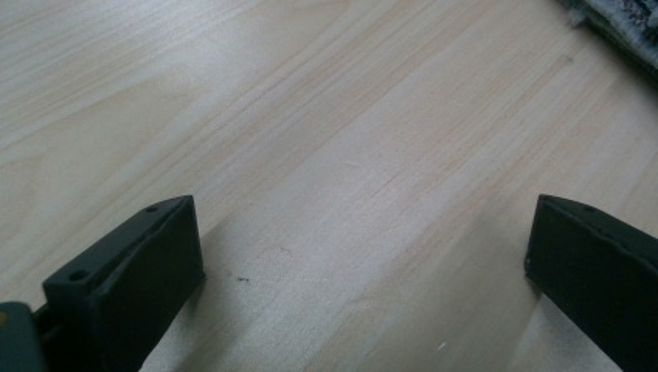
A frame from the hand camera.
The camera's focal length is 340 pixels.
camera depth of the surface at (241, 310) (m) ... 0.094
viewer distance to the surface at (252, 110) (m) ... 0.125
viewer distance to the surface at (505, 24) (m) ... 0.146
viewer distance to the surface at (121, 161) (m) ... 0.114
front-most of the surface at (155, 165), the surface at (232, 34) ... surface at (155, 165)
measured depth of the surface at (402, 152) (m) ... 0.117
